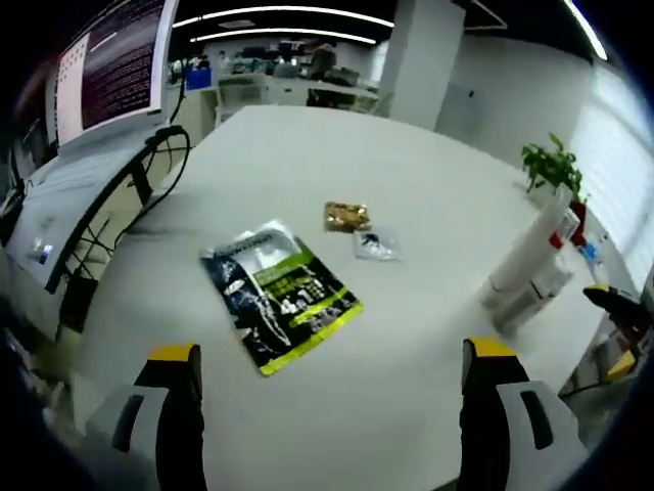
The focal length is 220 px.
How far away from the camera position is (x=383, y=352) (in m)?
0.18

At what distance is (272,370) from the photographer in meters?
0.16

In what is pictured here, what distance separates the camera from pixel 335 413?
0.453ft

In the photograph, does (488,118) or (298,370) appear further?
(488,118)

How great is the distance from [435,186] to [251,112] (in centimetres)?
76.1

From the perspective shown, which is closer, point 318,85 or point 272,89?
point 272,89

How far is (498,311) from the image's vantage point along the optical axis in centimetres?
22.9

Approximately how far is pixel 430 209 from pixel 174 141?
279.2 centimetres

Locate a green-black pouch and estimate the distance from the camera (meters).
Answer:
(280, 291), 0.212 meters

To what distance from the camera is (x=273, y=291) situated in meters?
0.21

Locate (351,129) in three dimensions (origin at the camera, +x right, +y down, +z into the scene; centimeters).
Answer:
(6.7, -39.1, 66.7)

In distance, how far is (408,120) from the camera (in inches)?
97.26

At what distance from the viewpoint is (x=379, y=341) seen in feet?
0.63

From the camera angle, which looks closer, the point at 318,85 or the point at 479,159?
the point at 479,159

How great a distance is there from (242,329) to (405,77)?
301.5 centimetres

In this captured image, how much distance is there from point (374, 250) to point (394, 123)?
92.6 centimetres

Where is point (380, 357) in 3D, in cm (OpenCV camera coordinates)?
(4.6, 10.6, 18.0)

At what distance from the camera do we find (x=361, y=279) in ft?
0.79
